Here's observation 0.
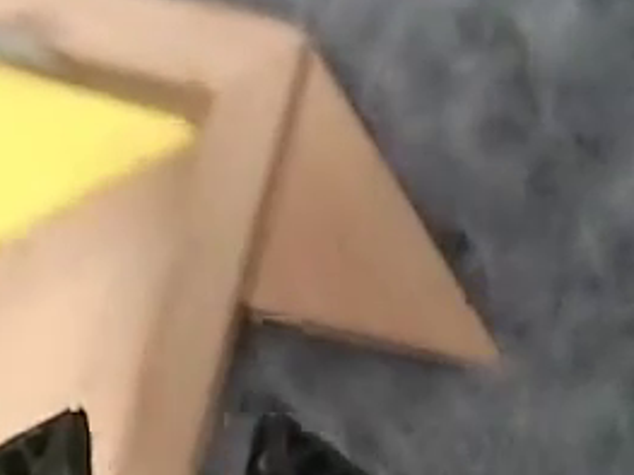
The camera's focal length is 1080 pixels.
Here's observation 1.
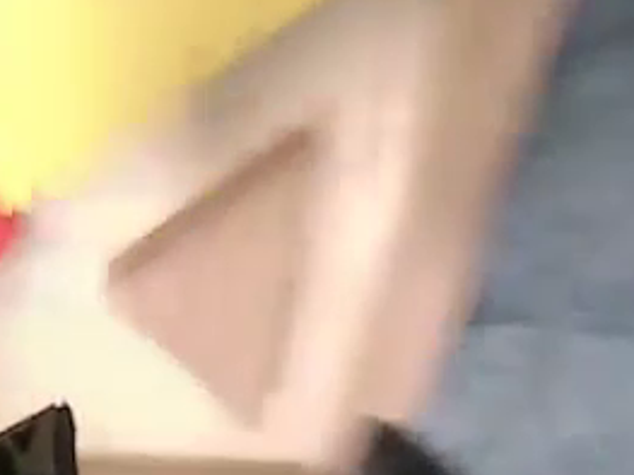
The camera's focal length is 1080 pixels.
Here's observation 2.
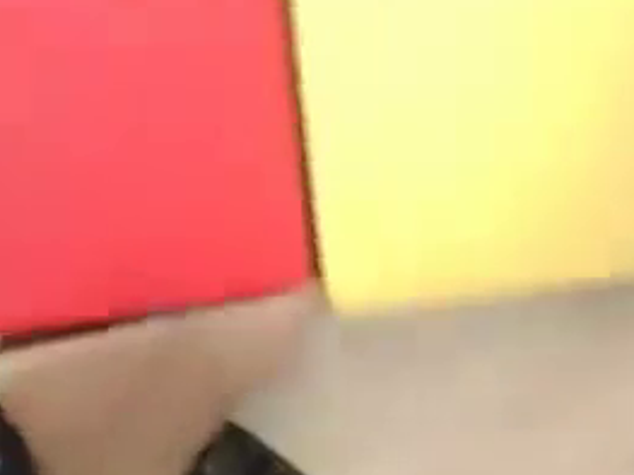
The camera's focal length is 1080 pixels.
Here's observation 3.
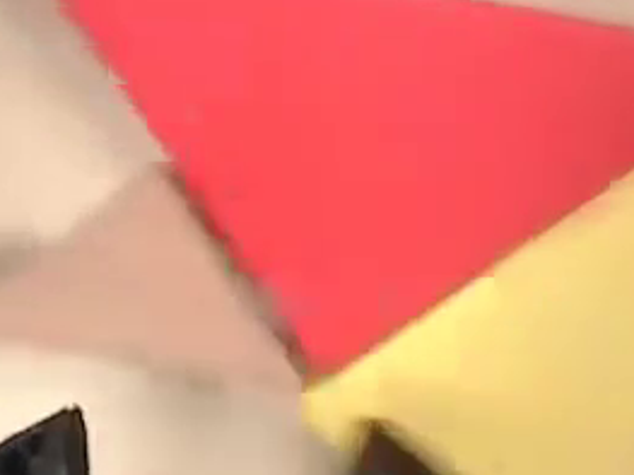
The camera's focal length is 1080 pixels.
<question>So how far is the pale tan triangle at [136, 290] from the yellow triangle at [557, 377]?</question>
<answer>58 mm</answer>
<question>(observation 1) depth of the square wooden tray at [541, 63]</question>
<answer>147 mm</answer>
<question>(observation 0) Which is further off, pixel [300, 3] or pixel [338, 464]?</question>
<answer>pixel [300, 3]</answer>
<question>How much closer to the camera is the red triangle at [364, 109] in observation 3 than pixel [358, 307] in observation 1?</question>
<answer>24 mm</answer>
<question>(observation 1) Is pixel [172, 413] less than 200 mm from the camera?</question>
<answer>yes</answer>
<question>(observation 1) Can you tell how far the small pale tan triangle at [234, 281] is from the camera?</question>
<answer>154 mm</answer>
